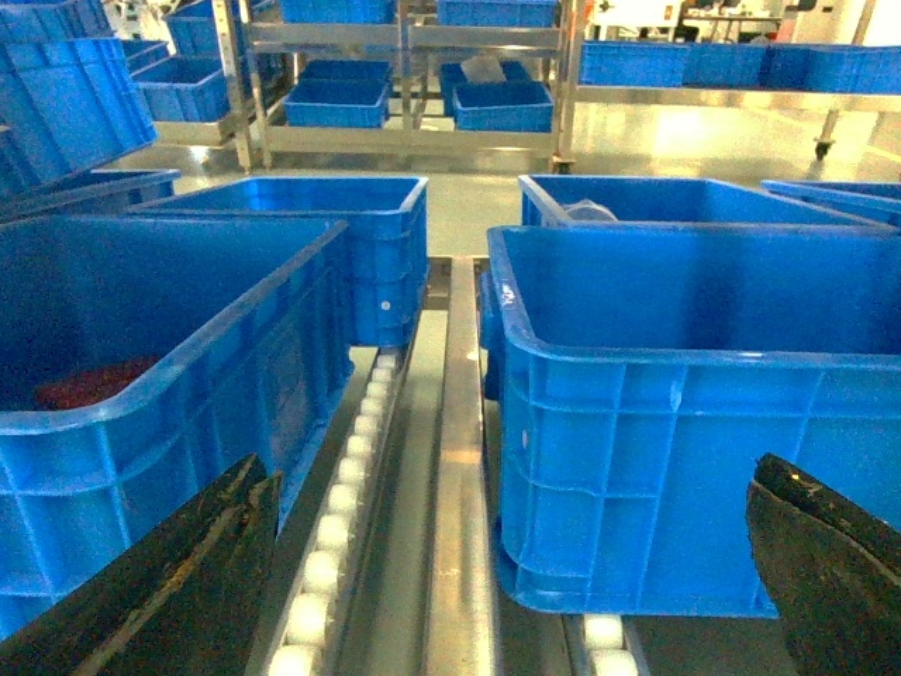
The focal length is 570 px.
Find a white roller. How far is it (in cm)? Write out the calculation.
Pixel: (311, 609)
Opposite edges: (304, 642), (313, 592)
Size in pixels = sqrt((313 - 304)**2 + (642 - 592)**2) = 51 px
Real size ~ 3.0 cm
Depth = focal length * real size / size in pixels = 570 * 3.0 / 51 = 33.5 cm
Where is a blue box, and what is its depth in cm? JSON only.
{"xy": [614, 472], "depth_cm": 28.6}
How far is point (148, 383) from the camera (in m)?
0.23
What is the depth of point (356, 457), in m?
0.51
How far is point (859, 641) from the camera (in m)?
0.08
